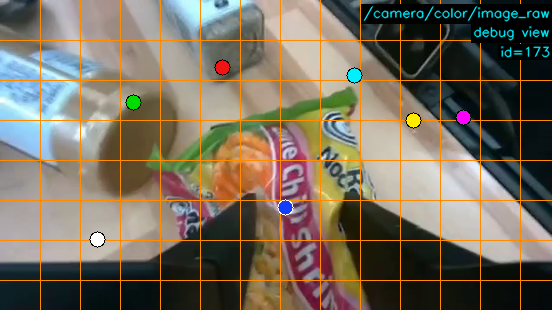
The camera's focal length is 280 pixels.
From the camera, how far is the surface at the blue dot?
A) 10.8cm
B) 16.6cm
A

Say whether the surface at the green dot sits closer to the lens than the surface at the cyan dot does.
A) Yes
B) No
A

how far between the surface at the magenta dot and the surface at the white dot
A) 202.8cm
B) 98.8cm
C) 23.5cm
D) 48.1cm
C

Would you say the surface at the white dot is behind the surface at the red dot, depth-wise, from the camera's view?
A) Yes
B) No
B

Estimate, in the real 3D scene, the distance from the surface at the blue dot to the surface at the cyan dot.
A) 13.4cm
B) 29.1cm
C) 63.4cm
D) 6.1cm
A

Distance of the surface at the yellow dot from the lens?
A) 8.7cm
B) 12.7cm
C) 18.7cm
C

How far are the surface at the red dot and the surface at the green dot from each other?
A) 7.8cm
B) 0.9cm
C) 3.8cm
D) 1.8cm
A

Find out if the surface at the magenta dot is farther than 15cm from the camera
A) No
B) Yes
B

